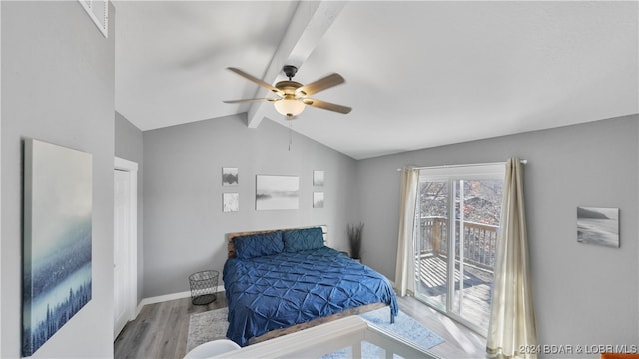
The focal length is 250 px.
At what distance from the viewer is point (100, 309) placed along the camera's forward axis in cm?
129

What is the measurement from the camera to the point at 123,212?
2.98m

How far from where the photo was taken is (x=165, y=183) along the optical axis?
3.69 meters

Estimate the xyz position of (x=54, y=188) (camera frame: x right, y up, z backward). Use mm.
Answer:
(-882, -30, -839)

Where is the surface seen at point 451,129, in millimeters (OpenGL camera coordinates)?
(1503, 567, -2865)

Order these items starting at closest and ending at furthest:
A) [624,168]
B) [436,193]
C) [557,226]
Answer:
[624,168], [557,226], [436,193]

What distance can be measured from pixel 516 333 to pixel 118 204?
4.33 meters

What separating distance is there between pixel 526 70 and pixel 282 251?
3693mm

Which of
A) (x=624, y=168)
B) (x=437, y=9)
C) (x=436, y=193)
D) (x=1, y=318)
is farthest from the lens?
(x=436, y=193)

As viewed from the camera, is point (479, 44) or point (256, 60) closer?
point (479, 44)

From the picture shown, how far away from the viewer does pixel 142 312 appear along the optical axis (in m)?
3.33

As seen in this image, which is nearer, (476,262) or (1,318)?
(1,318)

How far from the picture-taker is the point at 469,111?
241cm

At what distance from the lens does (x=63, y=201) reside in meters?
0.89

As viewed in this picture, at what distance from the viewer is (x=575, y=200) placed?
2.14 meters

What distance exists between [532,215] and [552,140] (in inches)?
28.3

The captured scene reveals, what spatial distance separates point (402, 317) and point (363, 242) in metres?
1.81

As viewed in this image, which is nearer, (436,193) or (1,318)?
(1,318)

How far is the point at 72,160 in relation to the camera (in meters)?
0.96

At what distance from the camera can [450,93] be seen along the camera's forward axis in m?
2.20

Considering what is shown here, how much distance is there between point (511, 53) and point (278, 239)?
144 inches

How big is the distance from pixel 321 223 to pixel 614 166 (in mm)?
3774

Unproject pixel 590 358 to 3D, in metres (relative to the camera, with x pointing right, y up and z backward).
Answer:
(2.18, -1.44, -2.03)
